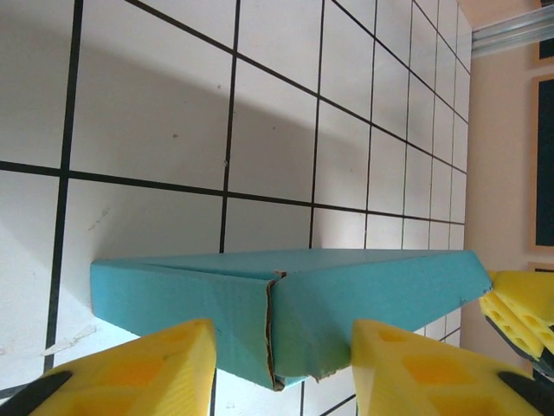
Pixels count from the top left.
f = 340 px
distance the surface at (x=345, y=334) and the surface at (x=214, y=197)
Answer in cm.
around 15.8 cm
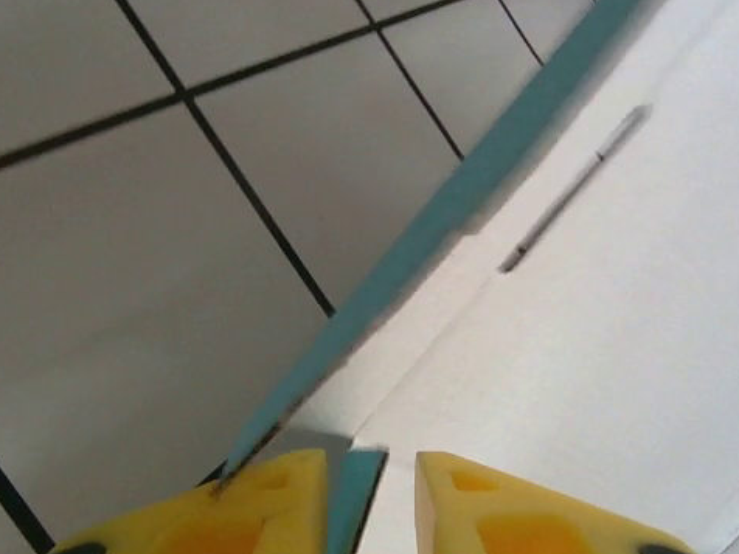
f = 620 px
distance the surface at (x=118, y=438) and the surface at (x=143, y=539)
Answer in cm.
around 9.6 cm
